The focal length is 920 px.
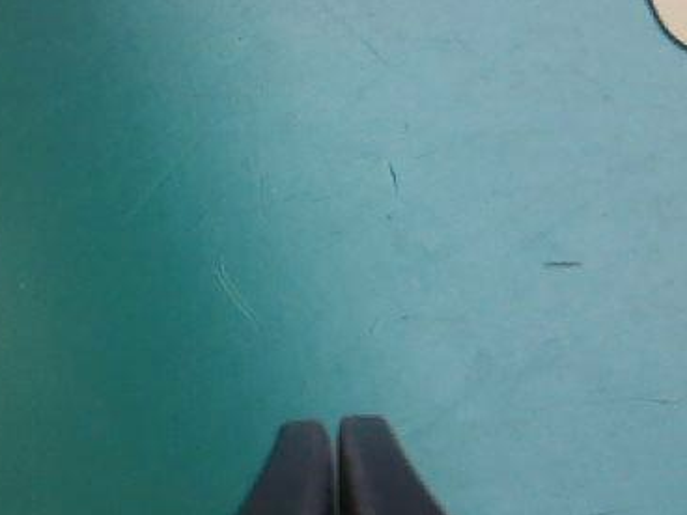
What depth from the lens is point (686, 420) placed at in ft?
0.746

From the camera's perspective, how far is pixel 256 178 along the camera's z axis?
261 mm

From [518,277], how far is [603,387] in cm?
3.5

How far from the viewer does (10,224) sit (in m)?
0.262

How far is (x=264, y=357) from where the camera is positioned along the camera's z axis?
241mm

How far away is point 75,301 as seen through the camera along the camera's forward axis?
0.251 meters

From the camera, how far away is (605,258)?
24.4cm

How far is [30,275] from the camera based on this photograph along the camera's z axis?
25.5cm

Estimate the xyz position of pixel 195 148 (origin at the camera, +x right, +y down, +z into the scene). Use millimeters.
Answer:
(-43, -32, 266)

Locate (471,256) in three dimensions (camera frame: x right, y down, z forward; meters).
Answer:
(0.034, 0.000, 0.247)

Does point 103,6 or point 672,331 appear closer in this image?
point 672,331

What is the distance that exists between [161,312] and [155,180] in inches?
1.59

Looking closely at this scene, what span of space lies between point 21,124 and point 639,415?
19.1cm

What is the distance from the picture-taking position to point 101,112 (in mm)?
273

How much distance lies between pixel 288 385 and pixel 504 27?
12.4cm

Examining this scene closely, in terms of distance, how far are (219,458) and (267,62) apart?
117 mm

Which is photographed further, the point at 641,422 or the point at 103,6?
the point at 103,6

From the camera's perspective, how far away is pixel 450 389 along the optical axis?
0.235 m

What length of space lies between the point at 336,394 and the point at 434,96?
92 millimetres

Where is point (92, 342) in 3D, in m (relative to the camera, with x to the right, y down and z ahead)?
(-0.067, 0.023, 0.247)
